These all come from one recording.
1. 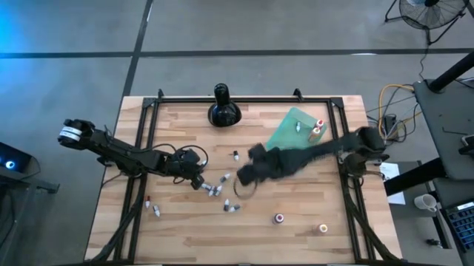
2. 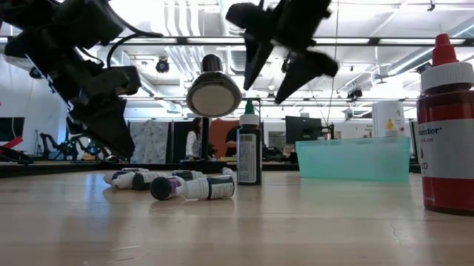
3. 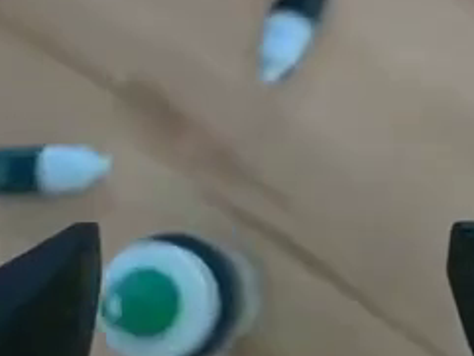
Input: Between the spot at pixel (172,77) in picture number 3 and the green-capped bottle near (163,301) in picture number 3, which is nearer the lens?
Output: the green-capped bottle near (163,301) in picture number 3
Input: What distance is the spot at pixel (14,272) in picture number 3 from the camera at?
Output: 3.3 in
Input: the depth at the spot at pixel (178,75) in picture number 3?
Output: 10.1 in
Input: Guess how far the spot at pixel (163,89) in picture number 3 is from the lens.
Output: 10.1 in
